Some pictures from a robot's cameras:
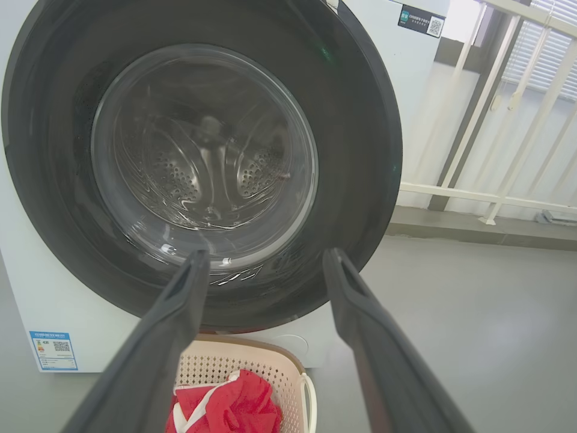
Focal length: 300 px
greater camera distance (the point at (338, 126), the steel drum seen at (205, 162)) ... the steel drum seen at (205, 162)
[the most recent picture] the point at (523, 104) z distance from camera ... 155.4 cm
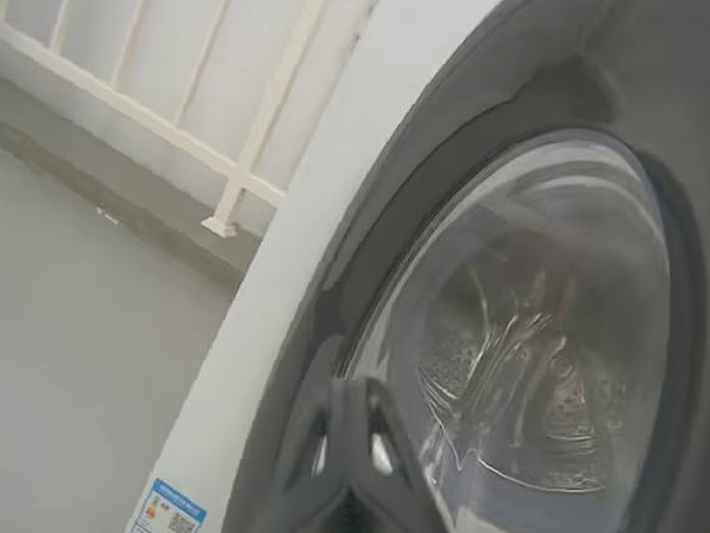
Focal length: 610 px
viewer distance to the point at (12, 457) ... 69.4 cm
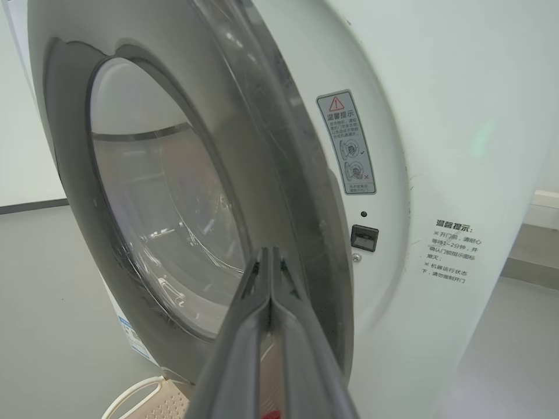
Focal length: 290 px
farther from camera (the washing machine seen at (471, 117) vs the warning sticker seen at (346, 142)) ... the warning sticker
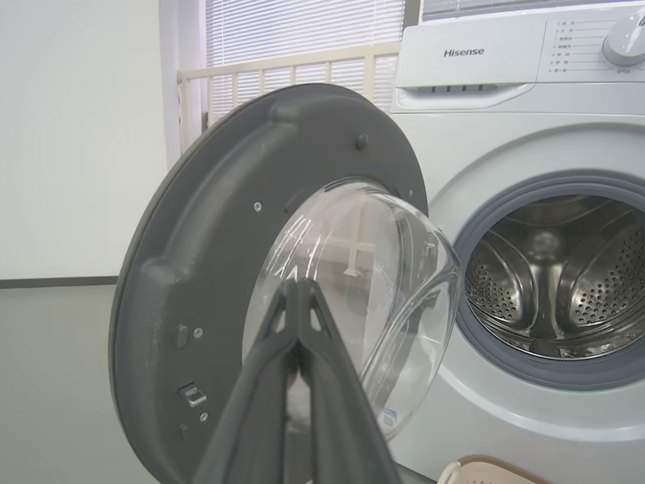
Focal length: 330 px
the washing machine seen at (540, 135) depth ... 46.9 cm
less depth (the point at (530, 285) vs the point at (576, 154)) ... the point at (576, 154)
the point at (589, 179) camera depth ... 46.0 cm
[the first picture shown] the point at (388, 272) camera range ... 116.2 cm
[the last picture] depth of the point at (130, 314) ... 21.6 cm
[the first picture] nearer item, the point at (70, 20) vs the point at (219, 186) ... the point at (70, 20)
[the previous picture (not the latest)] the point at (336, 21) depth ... 18.8 cm
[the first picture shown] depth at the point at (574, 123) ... 162.5 cm
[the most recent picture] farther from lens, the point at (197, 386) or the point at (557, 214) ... the point at (557, 214)
